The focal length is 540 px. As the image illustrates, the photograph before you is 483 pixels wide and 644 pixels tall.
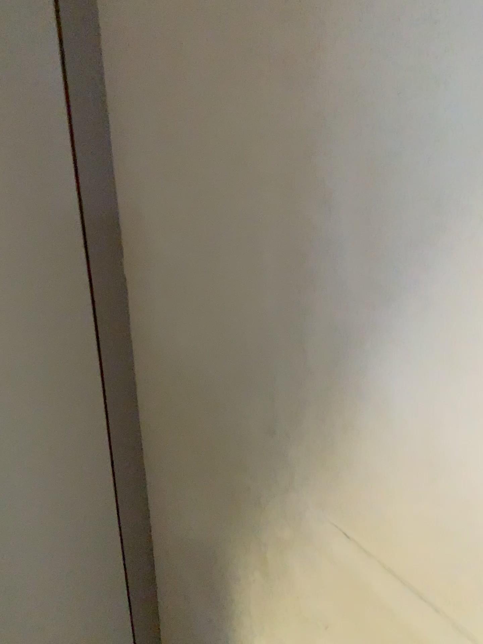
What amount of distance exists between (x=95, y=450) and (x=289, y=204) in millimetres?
532

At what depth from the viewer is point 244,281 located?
0.46 meters

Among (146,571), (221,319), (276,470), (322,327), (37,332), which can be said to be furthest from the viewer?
(146,571)

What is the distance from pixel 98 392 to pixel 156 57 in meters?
0.44

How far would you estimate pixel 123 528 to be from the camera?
84 cm

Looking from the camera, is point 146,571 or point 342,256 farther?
point 146,571

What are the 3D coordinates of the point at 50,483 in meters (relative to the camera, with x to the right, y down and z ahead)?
(-0.26, 0.23, 0.74)

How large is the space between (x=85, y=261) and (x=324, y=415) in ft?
1.35

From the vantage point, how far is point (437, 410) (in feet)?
1.01

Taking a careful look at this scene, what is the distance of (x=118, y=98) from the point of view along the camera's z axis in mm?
615

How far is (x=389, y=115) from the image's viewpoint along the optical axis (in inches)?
11.7

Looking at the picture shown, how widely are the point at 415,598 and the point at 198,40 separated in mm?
457

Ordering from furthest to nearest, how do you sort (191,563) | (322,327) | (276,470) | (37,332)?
1. (191,563)
2. (37,332)
3. (276,470)
4. (322,327)

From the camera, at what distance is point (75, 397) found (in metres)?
0.73

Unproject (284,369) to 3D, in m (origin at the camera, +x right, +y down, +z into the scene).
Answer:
(0.04, 0.04, 0.44)

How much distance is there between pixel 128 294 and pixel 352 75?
47cm

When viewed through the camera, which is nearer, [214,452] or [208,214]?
[208,214]

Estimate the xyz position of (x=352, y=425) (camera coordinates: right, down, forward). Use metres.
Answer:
(0.08, 0.08, 0.38)

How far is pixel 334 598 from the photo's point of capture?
1.45ft

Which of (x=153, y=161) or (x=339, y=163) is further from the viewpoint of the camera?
(x=153, y=161)

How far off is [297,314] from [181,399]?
0.28 metres

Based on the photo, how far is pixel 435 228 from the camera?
0.28 m

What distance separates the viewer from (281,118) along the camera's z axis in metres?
0.38
